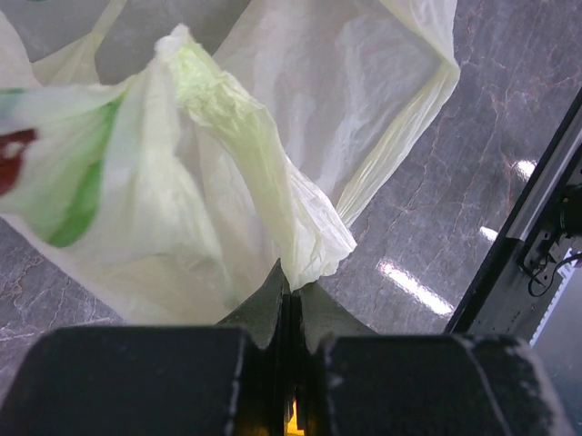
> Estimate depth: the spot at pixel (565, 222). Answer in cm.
Maybe 44.8 cm.
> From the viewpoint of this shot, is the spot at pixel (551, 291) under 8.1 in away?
No.
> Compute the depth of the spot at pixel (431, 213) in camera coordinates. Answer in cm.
Maybe 37.7 cm.
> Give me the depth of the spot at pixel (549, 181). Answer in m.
Roughly 0.449 m from the viewpoint.
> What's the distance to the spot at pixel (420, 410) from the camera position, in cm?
2.9 cm, roughly.
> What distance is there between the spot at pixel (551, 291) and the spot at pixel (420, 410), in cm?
Straight line: 56.7 cm.
